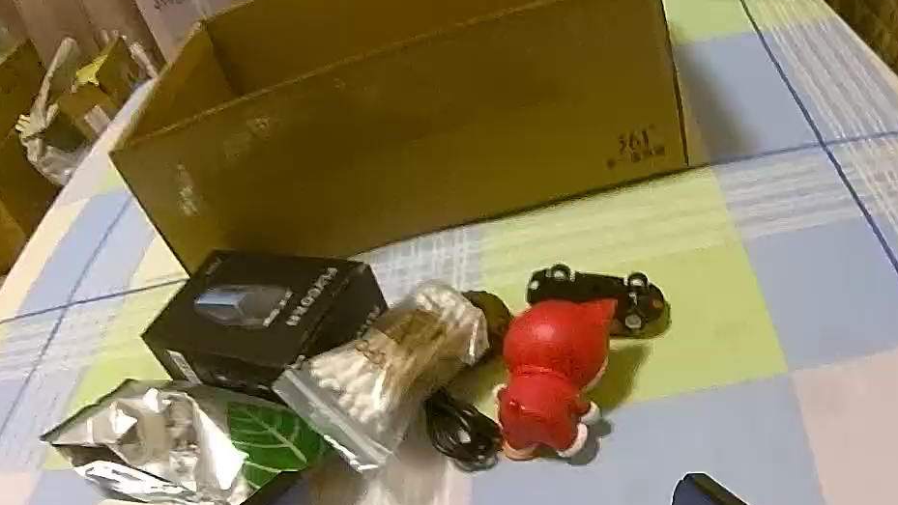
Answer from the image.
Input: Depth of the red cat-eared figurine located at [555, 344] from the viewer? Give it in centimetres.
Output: around 30.9 cm
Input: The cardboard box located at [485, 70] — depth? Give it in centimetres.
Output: around 37.4 cm
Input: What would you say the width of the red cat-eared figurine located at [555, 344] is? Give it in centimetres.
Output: around 3.7 cm
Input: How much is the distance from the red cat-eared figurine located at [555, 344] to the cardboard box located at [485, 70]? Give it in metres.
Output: around 0.161 m
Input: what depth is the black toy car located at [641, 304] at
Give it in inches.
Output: around 13.4 in
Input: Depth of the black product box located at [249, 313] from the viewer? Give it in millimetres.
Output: around 376 mm
